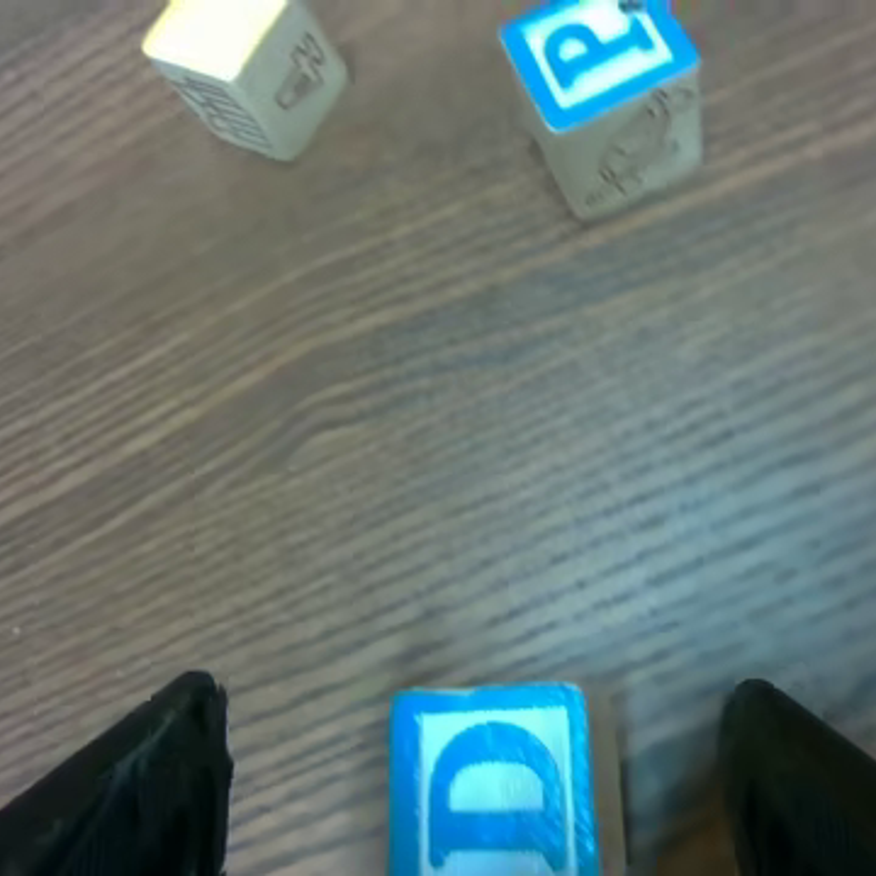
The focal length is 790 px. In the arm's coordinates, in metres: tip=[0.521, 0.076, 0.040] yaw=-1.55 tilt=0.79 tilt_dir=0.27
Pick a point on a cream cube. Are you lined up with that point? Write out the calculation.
Cream cube: pixel (249, 62)
Going straight down, the gripper lands at: (524, 721)
Gap right in the image ~ -0.063 m
Gap up in the image ~ 0.137 m
Image right, in the arm's axes = (cos(yaw), sin(yaw)) = (cos(-1.55), sin(-1.55)) = (0.021, -1.000)
Image up, in the arm's axes = (-sin(yaw), cos(yaw)) = (1.000, 0.021)
Move = gap right * image right + gap up * image up = -0.063 * (0.021, -1.000) + 0.137 * (1.000, 0.021) = (0.136, 0.066) m
New position = tip + move = (0.521, 0.076) + (0.136, 0.066) = (0.657, 0.142) m
Distance to move = sqrt(0.136**2 + 0.066**2) = 0.151 m
Lined up (within 0.02 m)? 0.151 >= 0.02, so no
